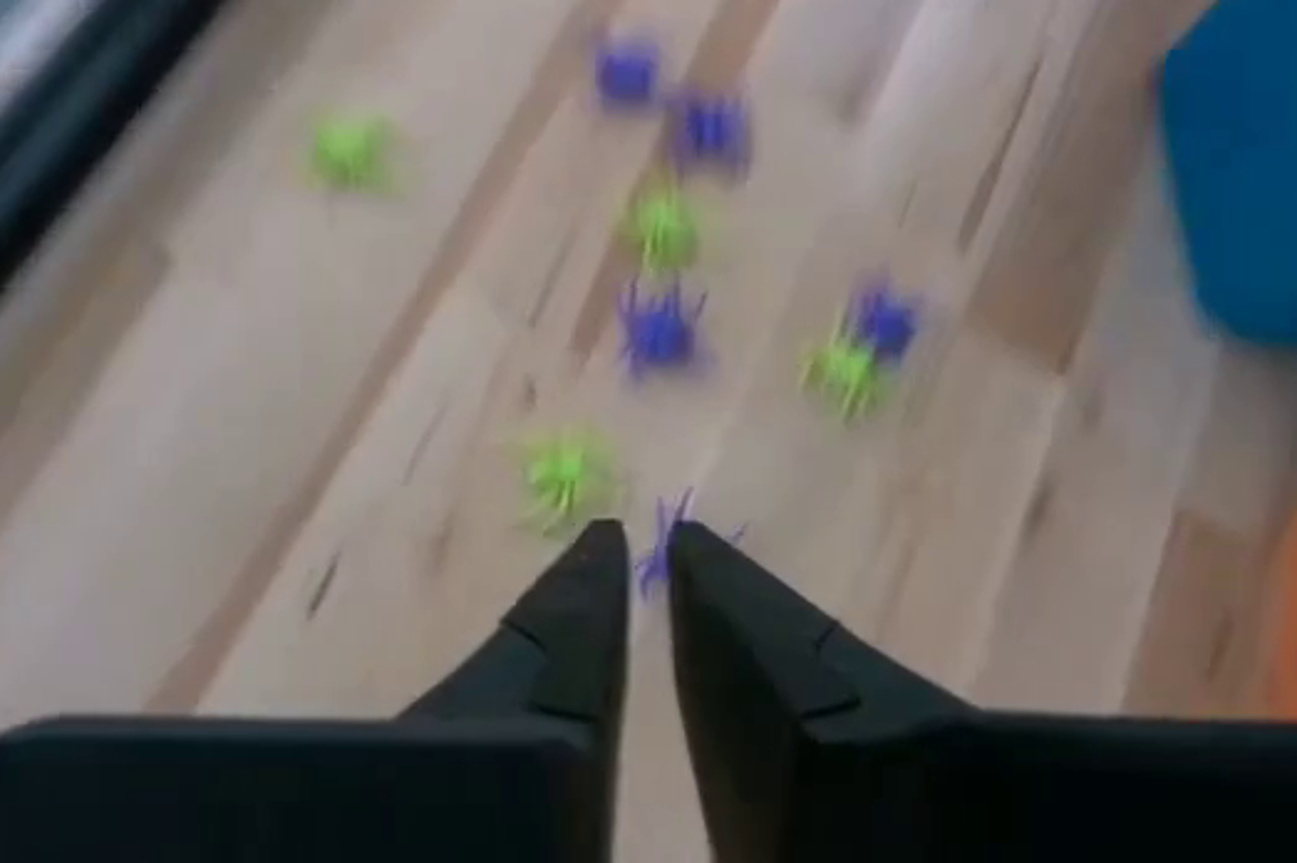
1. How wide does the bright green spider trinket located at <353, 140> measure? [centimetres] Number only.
2.1
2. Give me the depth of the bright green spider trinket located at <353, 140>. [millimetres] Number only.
227
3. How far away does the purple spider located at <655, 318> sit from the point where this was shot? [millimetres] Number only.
230
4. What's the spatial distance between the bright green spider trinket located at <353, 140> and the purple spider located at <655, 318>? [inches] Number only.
3.9
